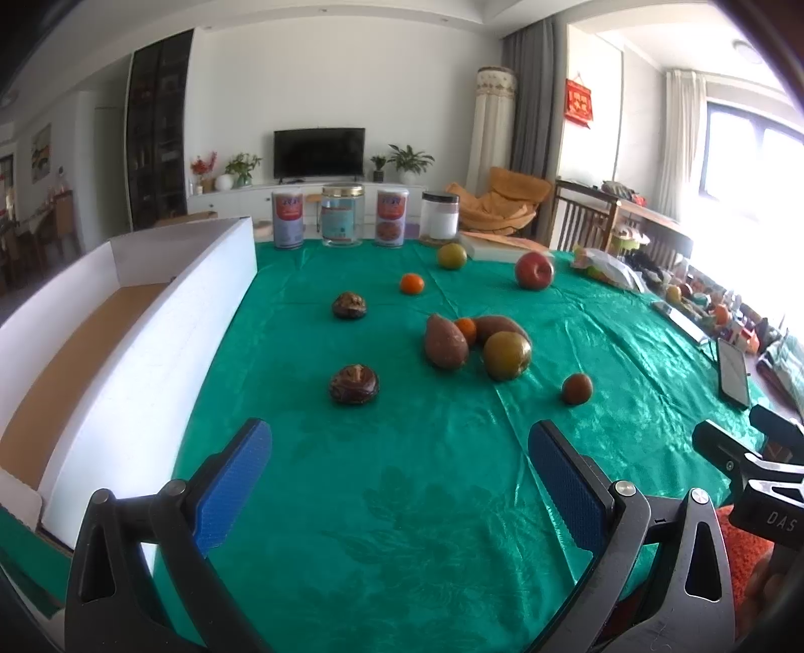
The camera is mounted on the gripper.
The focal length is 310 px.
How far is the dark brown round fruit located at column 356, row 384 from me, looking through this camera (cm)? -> 25.4 centimeters.
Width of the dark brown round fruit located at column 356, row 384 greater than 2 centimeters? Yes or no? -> Yes.
